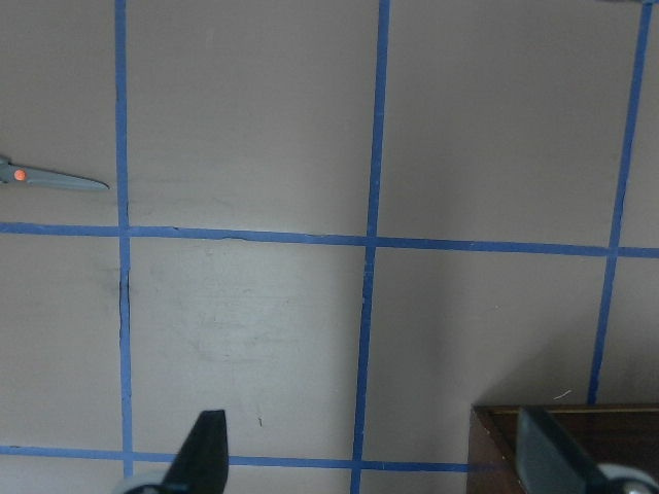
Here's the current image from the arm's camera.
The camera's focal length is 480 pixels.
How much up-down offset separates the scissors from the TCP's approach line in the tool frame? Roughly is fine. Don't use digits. ninety-six millimetres up
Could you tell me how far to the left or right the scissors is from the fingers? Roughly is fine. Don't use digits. three hundred millimetres left
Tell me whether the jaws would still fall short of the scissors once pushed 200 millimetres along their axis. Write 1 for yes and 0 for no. 1
